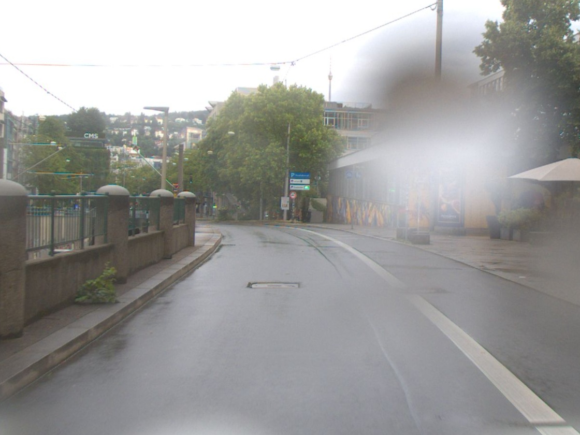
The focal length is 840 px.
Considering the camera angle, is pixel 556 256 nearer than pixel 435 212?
Yes

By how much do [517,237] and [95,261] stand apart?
2151 cm

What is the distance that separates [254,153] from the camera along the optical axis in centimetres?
7927

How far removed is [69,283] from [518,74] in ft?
104

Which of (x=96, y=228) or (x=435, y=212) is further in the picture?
(x=435, y=212)

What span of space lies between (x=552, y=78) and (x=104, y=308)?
102ft

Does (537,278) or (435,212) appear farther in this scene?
(435,212)

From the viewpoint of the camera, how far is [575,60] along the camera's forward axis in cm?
3600

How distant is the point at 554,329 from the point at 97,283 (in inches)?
220

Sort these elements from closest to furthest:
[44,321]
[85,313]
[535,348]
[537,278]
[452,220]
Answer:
[535,348] < [44,321] < [85,313] < [537,278] < [452,220]

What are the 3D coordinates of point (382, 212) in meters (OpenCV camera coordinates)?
(5.59, -0.30, 50.18)

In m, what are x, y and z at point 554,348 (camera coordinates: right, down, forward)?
(2.59, 1.22, 8.06)

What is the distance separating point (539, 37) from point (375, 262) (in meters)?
24.5

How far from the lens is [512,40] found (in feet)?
122

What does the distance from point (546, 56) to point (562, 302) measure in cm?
2721

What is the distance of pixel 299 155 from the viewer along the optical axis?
79.7 meters

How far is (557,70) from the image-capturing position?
3709cm

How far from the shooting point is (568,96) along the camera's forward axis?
38.9 m

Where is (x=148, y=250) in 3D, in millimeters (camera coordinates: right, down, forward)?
(-2577, 581, 15573)

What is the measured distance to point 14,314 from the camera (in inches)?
315

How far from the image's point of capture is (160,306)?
11611 mm

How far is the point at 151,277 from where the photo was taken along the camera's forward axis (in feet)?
46.2

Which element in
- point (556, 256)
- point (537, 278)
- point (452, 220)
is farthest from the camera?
point (452, 220)
